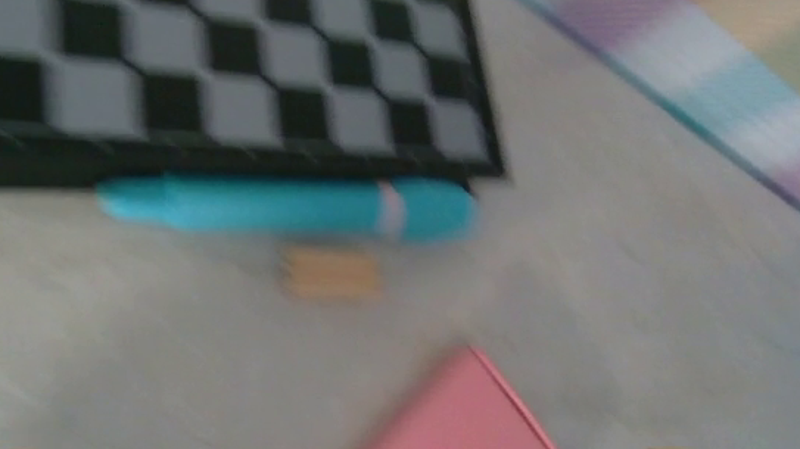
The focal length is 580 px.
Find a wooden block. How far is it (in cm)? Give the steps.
Position in the image: (320, 274)
Endpoints: (332, 249), (332, 299)
Size in pixels = 299 - 249 = 50 px
Physical size ≈ 3.2 cm
Depth = focal length × physical size / size in pixels = 580 × 3.2 / 50 = 37.1 cm
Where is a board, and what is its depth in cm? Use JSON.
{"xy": [111, 43], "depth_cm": 31.2}
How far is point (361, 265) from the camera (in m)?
0.379
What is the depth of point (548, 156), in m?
0.509
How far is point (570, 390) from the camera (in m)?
0.455
